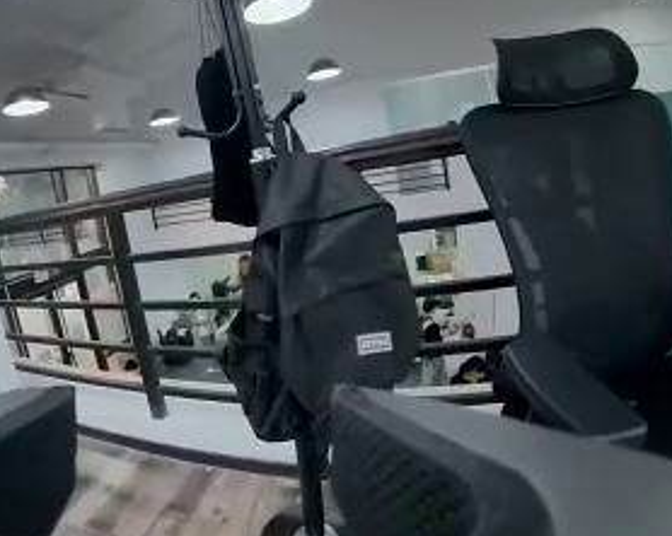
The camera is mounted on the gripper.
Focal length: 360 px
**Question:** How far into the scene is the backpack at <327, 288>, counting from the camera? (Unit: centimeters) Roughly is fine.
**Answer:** It's 53 cm away.

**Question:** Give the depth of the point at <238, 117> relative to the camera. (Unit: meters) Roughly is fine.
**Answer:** 0.58 m, roughly.

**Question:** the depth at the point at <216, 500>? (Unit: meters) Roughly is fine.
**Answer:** About 1.02 m from the camera.

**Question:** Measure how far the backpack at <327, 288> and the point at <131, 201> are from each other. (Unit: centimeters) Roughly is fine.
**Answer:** Just about 82 cm.

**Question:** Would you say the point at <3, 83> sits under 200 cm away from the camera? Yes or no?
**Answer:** No

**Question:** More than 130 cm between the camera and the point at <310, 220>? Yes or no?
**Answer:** No

